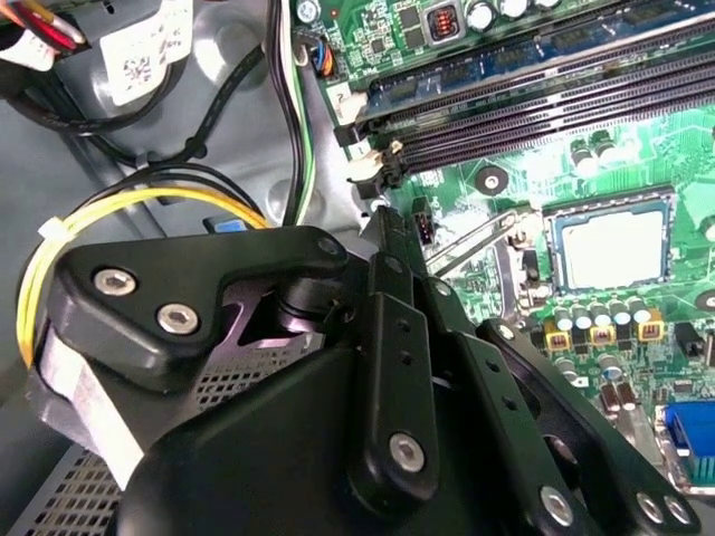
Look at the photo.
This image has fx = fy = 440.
Prompt: How long would a straight line from the cpu @ [609, 246] to point [387, 331] be?
Response: 4.6 in

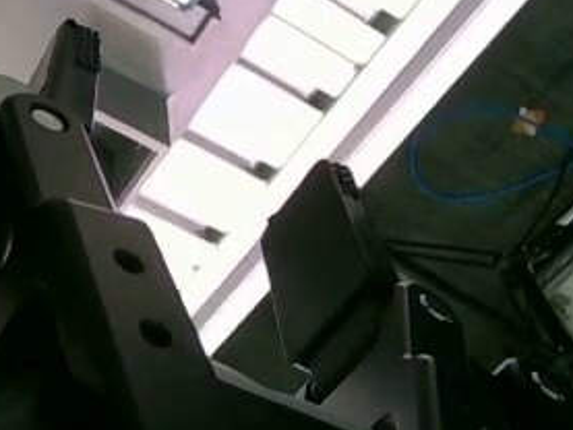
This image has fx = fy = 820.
Prompt: How long would a straight line from point [416, 294] to point [61, 369] be?
Response: 2.6 in

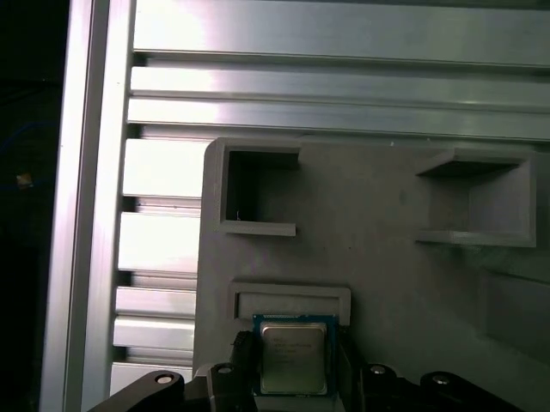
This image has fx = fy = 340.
Prompt: How long would a straight line from the small raised ledge @ [292, 302] to point [48, 69] be?
Response: 49.6 in

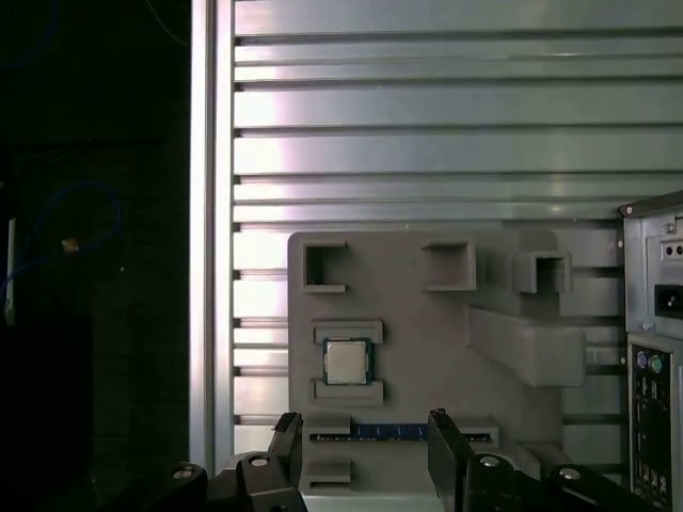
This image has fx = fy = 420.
Prompt: How long would a straight line from the cpu @ [347, 363] to the fixture @ [427, 320] be?
Response: 2.9 in

